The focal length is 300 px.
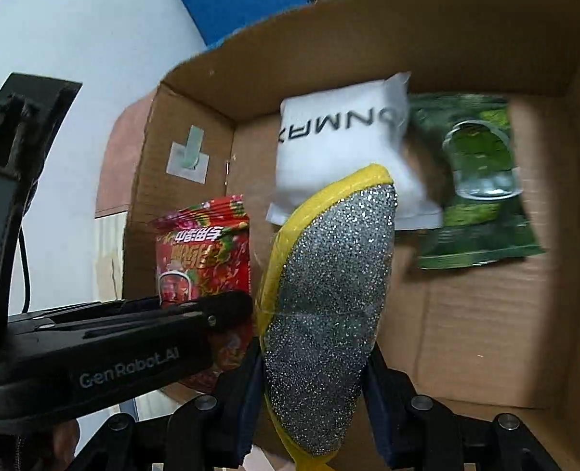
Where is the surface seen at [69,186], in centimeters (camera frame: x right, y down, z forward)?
(-42.5, -10.8, 44.8)

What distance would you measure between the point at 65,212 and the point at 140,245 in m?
0.385

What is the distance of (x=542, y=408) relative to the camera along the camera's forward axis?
118 mm

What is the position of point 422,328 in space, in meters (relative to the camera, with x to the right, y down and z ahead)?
(0.089, 0.062, 0.179)

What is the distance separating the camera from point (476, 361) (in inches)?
6.07

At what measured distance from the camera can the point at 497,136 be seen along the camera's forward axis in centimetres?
12.8

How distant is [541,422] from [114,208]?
60.1 cm

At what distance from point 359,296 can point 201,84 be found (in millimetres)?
220

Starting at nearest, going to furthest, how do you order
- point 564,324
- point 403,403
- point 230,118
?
point 403,403 → point 564,324 → point 230,118

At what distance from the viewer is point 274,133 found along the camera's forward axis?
0.260 m

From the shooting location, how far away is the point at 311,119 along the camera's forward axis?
6.90 inches

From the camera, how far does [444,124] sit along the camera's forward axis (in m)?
0.150

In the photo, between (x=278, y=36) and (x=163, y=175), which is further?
(x=163, y=175)

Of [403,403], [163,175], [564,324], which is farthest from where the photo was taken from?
[163,175]

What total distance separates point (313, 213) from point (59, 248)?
22.06 inches

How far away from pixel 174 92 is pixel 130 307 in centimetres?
18.6

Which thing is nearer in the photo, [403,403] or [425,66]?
[403,403]

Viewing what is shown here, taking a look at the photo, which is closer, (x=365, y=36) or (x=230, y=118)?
(x=365, y=36)

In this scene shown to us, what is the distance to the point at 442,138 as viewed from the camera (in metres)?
0.149

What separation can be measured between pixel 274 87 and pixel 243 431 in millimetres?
235

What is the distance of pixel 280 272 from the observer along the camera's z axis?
0.316 ft

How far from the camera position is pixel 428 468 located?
0.043 meters

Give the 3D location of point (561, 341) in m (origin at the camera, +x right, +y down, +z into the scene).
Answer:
(0.175, 0.063, 0.121)
